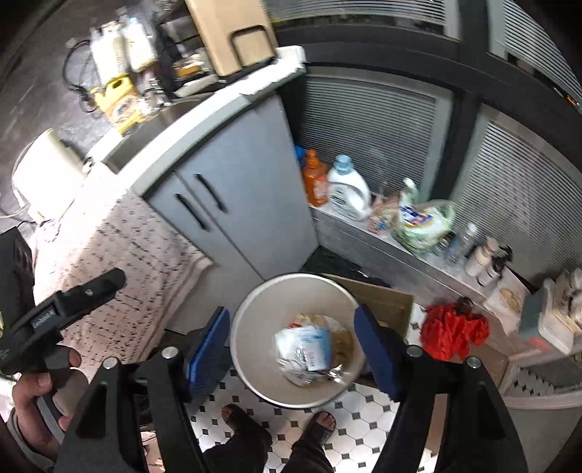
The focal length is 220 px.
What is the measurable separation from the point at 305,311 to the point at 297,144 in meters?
0.634

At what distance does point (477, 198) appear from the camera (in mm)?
470

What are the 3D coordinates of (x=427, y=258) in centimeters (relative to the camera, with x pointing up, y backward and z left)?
(-3.2, -68.3, -47.9)

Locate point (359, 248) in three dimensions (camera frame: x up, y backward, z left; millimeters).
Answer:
(4, -920, -290)

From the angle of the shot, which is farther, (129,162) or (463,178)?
(463,178)

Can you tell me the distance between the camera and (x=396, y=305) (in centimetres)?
65.0

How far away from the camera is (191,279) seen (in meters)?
0.532

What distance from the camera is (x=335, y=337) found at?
1.715 feet

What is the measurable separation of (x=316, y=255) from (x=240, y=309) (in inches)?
30.30

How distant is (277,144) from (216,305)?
0.541 meters

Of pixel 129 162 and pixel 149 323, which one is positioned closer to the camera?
pixel 129 162

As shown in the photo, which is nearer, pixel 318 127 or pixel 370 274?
pixel 318 127

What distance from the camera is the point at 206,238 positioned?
54.3cm

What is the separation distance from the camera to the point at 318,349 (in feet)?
1.687

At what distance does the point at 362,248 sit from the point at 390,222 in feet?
0.737

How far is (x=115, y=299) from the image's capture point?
1.180 feet

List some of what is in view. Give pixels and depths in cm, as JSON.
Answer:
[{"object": "low grey ledge", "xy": [367, 239], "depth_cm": 83.2}, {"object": "grey cabinet", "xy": [232, 215], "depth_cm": 58.1}]

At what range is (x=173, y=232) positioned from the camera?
0.437 m
